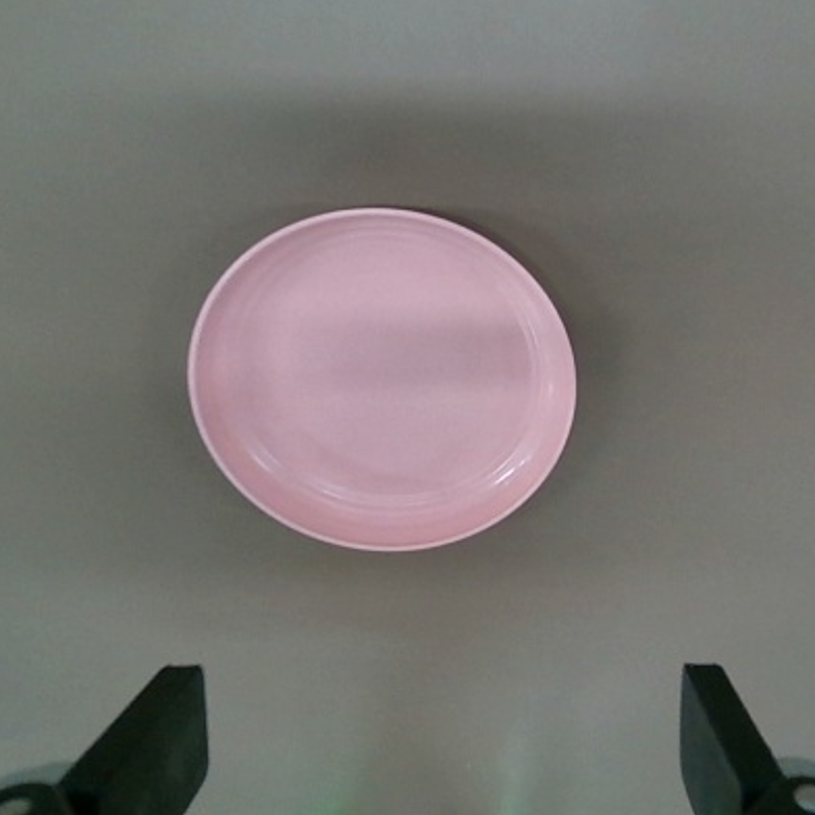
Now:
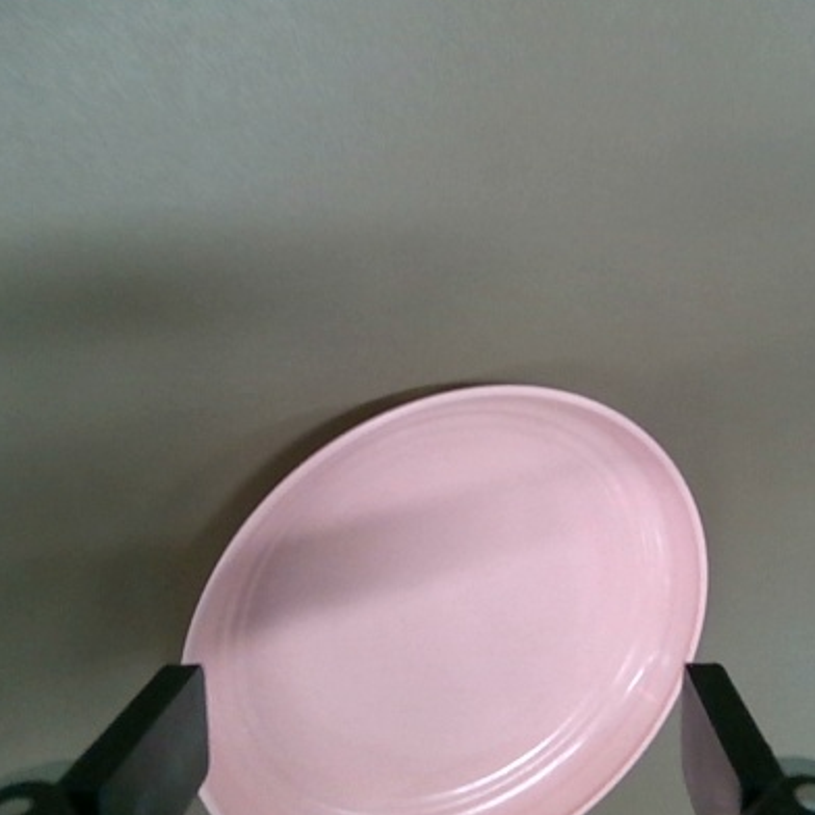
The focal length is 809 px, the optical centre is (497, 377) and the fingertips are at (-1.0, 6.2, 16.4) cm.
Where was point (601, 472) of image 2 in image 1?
[524, 335]
